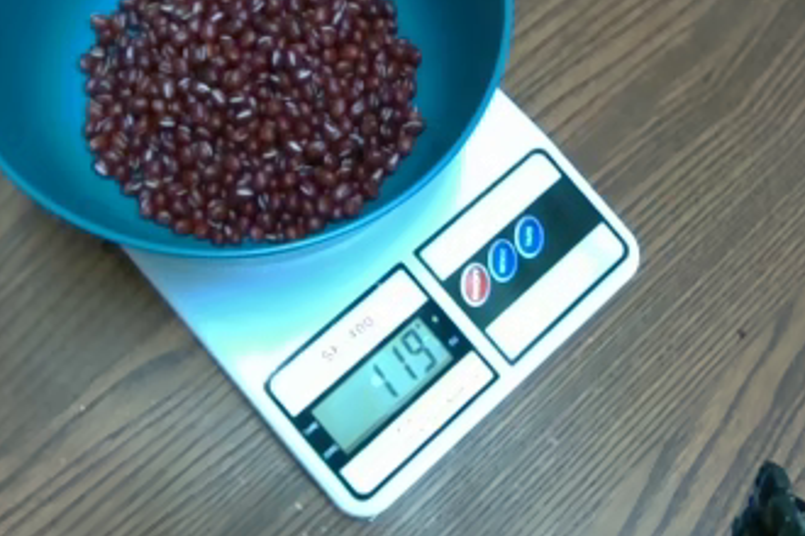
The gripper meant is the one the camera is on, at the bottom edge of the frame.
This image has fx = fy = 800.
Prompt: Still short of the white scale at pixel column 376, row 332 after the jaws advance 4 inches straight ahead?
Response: Yep.

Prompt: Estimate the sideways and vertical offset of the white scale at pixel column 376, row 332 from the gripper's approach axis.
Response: Right 0.1 inches, down 3.3 inches.

